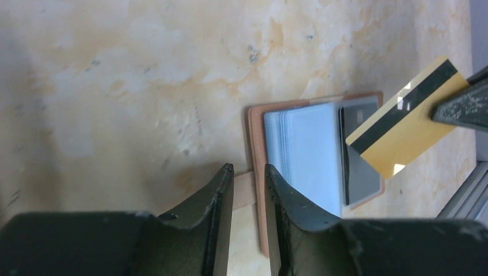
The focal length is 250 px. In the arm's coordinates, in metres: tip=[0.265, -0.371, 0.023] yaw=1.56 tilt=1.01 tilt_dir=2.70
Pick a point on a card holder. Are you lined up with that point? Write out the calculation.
Card holder: at (257, 138)
Going straight down, the gripper lands at: (238, 168)
Error right in the picture: about 0.013 m
Error up in the picture: about 0.019 m
Picture right, in the arm's axes = (cos(yaw), sin(yaw)) = (cos(1.56), sin(1.56)) = (0.011, 1.000)
Picture up, in the arm's axes = (-sin(yaw), cos(yaw)) = (-1.000, 0.011)
Move = error right * picture right + error up * picture up = 0.013 * (0.011, 1.000) + 0.019 * (-1.000, 0.011) = (-0.019, 0.013) m
Target = tip + move = (0.265, -0.371) + (-0.019, 0.013) = (0.246, -0.358) m
Distance to move = sqrt((-0.019)^2 + 0.013^2) = 0.023 m
Lined up (within 0.02 m)? 0.023 >= 0.02, so no
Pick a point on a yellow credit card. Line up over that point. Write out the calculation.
Yellow credit card: at (405, 123)
Going straight down, the gripper lands at: (238, 168)
Error right in the picture: about 0.115 m
Error up in the picture: about 0.030 m
Picture right, in the arm's axes = (cos(yaw), sin(yaw)) = (cos(1.56), sin(1.56)) = (0.011, 1.000)
Picture up, in the arm's axes = (-sin(yaw), cos(yaw)) = (-1.000, 0.011)
Move = error right * picture right + error up * picture up = 0.115 * (0.011, 1.000) + 0.030 * (-1.000, 0.011) = (-0.029, 0.115) m
Target = tip + move = (0.265, -0.371) + (-0.029, 0.115) = (0.236, -0.256) m
Distance to move = sqrt((-0.029)^2 + 0.115^2) = 0.119 m
Lined up already (within 0.02 m)? 0.119 >= 0.02, so no
